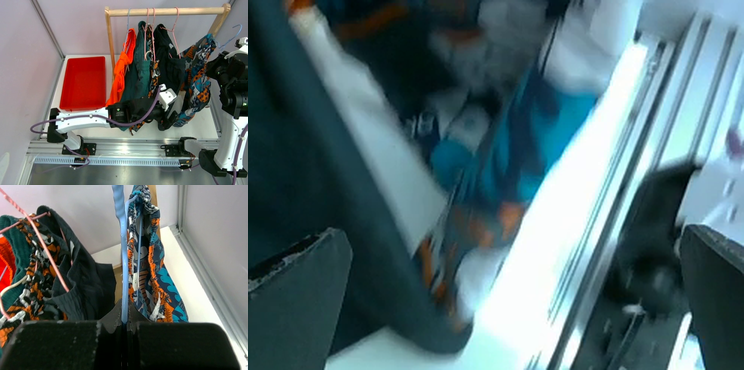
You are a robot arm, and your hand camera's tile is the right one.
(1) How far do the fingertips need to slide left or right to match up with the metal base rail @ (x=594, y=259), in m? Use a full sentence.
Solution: To line the gripper up with the metal base rail @ (x=594, y=259), it needs to move 0.067m right.
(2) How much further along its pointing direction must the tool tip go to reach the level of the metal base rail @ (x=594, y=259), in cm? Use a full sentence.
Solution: Projected onto the approach axis, the distance from the fingertips to the metal base rail @ (x=594, y=259) comes to 18.0cm.
